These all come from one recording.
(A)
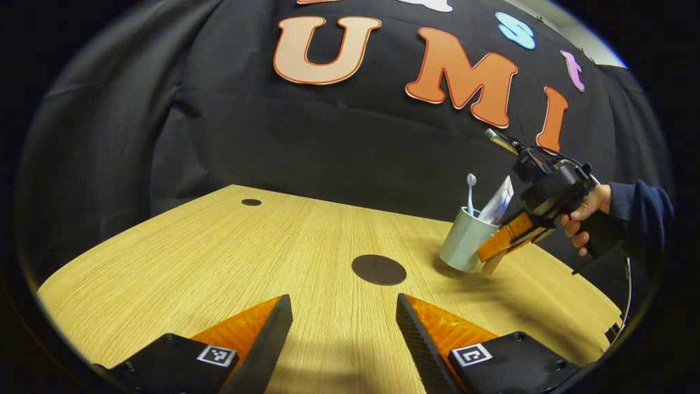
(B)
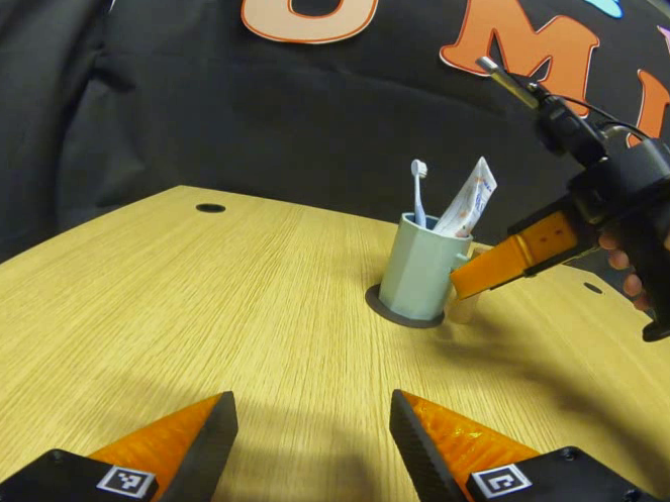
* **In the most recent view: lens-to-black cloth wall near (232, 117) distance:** 24 inches.
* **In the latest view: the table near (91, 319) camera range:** 9 inches.
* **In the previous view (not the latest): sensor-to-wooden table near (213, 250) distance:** 12 inches.
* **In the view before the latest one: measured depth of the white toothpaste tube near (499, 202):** 13 inches.
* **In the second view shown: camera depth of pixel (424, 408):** 5 inches.
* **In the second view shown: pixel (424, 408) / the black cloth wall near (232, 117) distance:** 26 inches.
